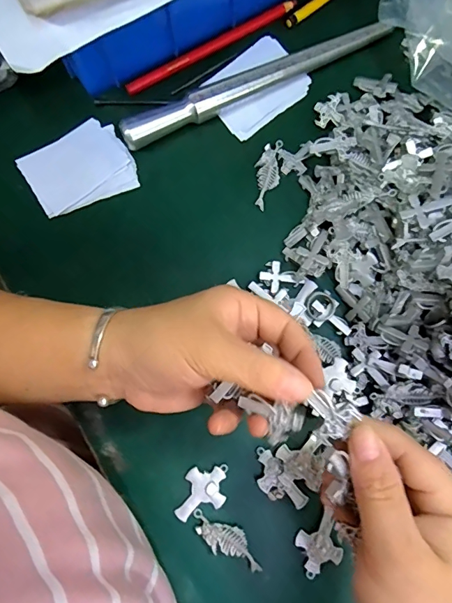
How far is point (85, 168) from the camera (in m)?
0.339
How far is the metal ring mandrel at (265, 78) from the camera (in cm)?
34.6
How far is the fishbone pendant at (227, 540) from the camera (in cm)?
29.2
